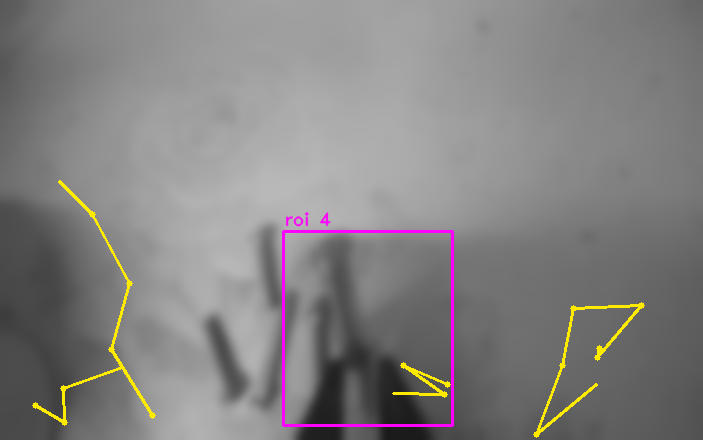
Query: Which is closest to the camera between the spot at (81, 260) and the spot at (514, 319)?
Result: The spot at (514, 319) is nearer the lens.
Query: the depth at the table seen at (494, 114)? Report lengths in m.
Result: Somewhere near 0.119 m.
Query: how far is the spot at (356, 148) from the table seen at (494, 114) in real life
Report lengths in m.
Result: approx 0.068 m
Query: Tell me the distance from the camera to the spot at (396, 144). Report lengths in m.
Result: 0.121 m, roughly.
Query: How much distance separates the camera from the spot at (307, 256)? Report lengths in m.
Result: I'd estimate 0.117 m.
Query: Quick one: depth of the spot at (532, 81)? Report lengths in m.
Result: Somewhere near 0.120 m.
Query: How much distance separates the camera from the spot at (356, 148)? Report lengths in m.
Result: 0.123 m.
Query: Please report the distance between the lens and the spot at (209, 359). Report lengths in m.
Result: I'd estimate 0.114 m.
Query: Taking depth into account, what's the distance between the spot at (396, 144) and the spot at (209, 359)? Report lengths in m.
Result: ~0.130 m
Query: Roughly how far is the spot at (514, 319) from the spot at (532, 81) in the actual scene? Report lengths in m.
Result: approx 0.105 m
